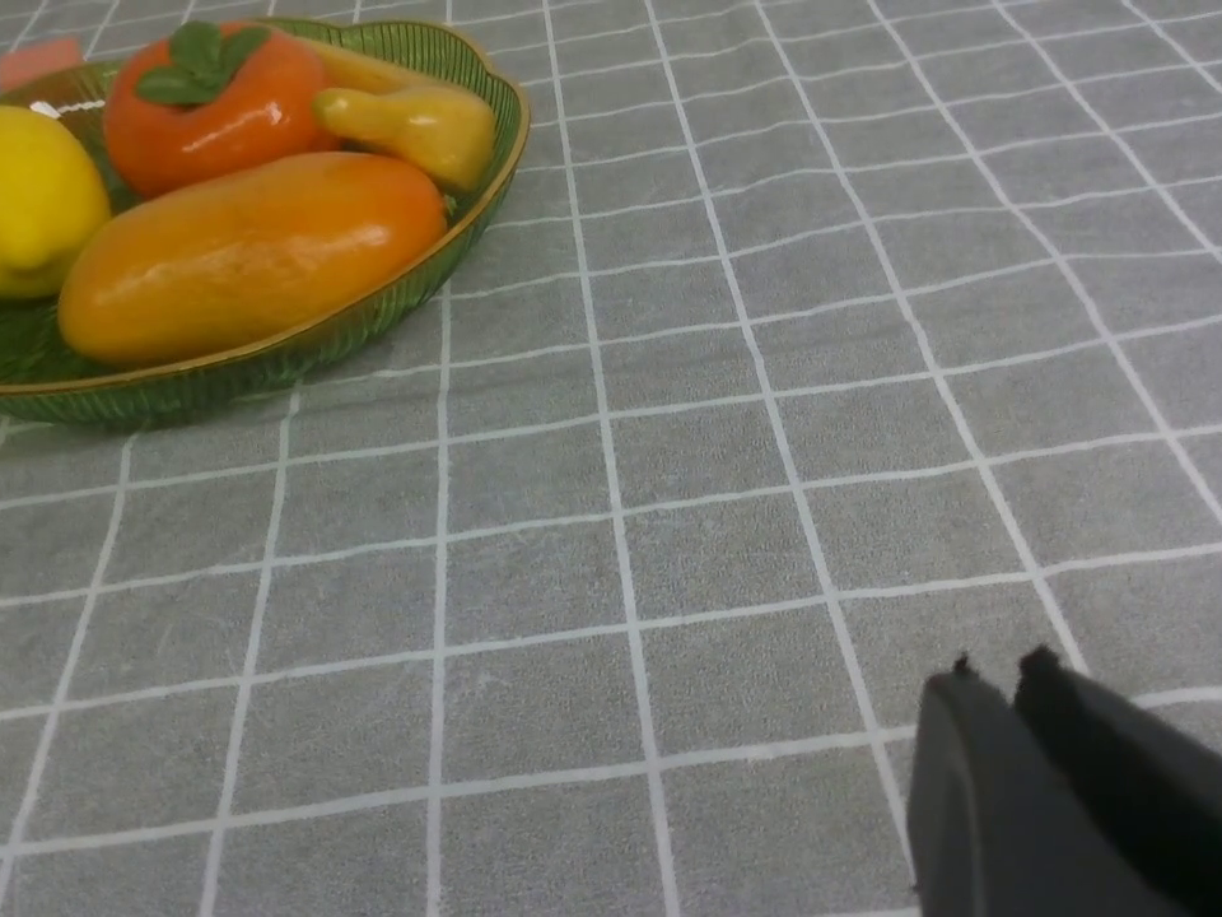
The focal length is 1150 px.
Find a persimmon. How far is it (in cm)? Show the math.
Pixel: (205, 116)
Edge pixels: (103, 127), (323, 68)
Size in pixels = sqrt((323 - 103)^2 + (127 - 68)^2) = 228 px
True size ≈ 7.9 cm
Depth = focal length * true size / size in pixels = 1150 * 7.9 / 228 = 39.8 cm
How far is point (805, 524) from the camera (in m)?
0.29
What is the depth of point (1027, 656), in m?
0.25
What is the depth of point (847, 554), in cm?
28.5
